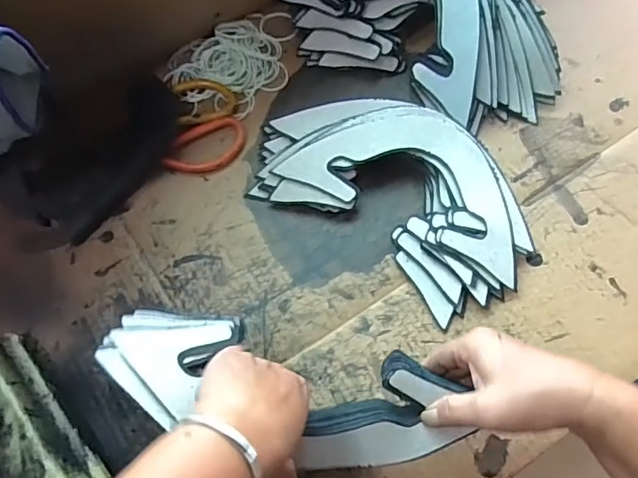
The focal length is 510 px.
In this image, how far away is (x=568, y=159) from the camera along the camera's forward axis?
0.521m

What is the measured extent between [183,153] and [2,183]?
178mm

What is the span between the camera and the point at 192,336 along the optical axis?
38.4cm

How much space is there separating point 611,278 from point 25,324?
0.561m

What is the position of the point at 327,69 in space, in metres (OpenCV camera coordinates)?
(0.013, -0.186, 0.584)

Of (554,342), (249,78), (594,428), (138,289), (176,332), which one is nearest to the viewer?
(594,428)

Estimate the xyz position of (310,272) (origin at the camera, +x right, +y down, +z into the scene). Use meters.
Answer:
(-0.006, 0.034, 0.498)

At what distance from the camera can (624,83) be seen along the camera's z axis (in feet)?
1.807

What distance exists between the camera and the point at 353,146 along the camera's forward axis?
1.689ft

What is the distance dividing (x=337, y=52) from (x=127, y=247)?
0.301m

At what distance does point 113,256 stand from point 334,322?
0.225m

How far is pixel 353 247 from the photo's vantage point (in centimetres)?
50.5

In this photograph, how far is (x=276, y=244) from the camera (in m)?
0.510

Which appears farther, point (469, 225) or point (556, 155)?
point (556, 155)

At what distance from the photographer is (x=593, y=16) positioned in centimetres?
59.5

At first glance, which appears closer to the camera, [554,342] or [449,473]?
[449,473]

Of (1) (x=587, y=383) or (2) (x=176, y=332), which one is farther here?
(2) (x=176, y=332)

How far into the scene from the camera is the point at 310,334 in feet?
1.561

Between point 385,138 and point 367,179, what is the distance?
0.046 m

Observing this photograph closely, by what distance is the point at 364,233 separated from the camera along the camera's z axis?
511 millimetres

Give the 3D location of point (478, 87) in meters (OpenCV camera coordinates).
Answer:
(0.170, -0.158, 0.530)

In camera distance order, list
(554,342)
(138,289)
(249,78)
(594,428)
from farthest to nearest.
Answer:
1. (249,78)
2. (138,289)
3. (554,342)
4. (594,428)

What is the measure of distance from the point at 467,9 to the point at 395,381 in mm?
385
